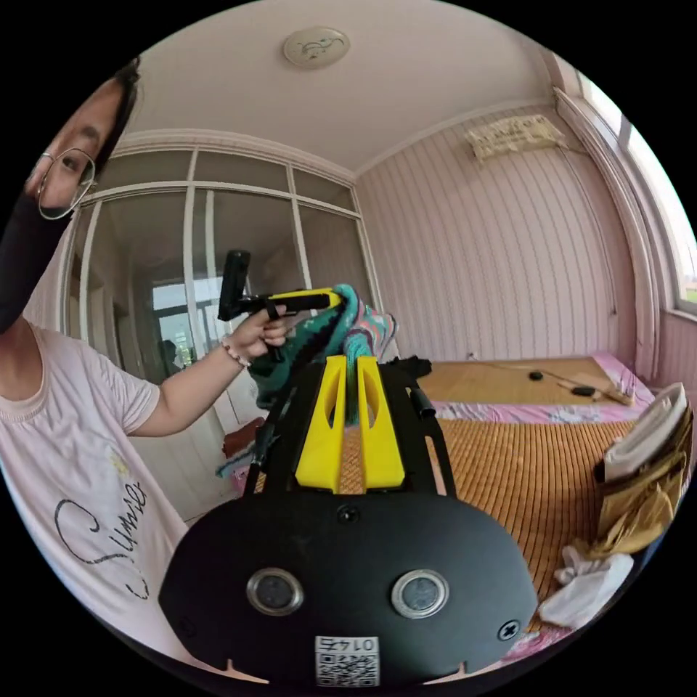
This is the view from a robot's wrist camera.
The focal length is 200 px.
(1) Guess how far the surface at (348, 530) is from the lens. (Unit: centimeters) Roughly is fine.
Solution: In this image, the depth of the surface at (348, 530) is roughly 4 cm.
